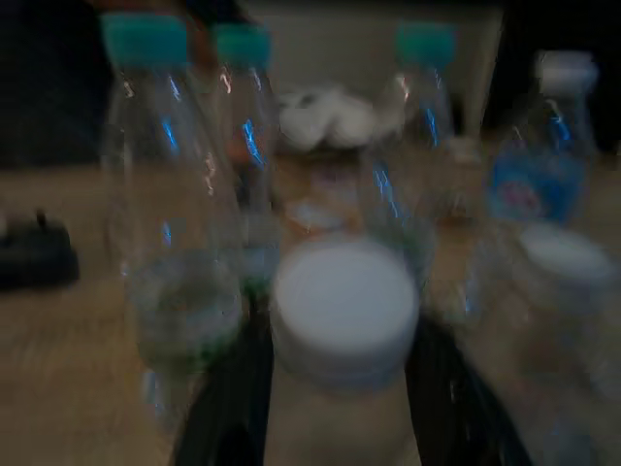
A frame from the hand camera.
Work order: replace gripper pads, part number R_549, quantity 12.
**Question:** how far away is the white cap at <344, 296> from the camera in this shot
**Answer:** Approx. 3.3 inches.

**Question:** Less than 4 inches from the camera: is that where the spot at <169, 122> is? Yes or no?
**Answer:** No.

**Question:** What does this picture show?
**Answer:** It shows dark gripper fingers around a white-capped object, with clear plastic bottles standing on a wood-toned surface in dim light.

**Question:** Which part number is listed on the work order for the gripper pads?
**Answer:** The part number listed is R_549.

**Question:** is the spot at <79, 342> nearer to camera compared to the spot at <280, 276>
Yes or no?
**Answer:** No.

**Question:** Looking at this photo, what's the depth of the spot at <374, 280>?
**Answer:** Approx. 3.5 inches.

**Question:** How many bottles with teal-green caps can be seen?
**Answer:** Three bottles

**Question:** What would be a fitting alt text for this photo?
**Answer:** A blurry, dim view of a gripper near several clear plastic bottles on a wooden surface.

